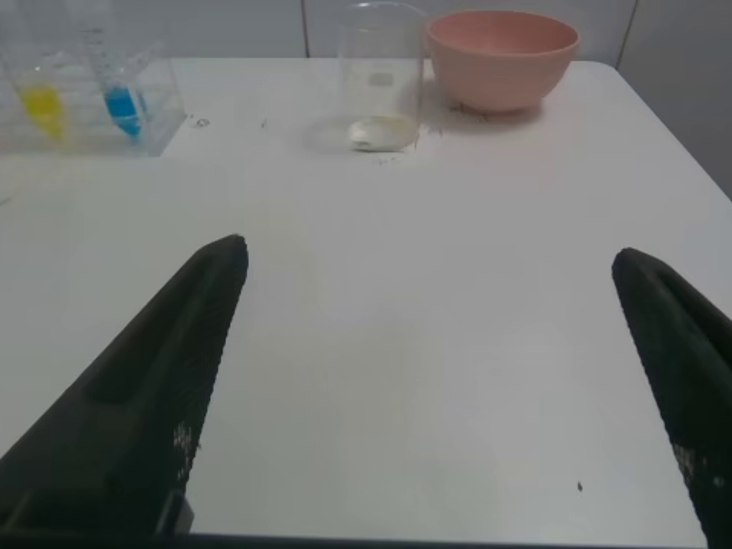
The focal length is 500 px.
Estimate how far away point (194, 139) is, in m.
0.468
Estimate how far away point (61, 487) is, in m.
0.061
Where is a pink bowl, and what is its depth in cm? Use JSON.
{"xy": [536, 40], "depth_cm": 52.7}
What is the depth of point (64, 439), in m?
0.067
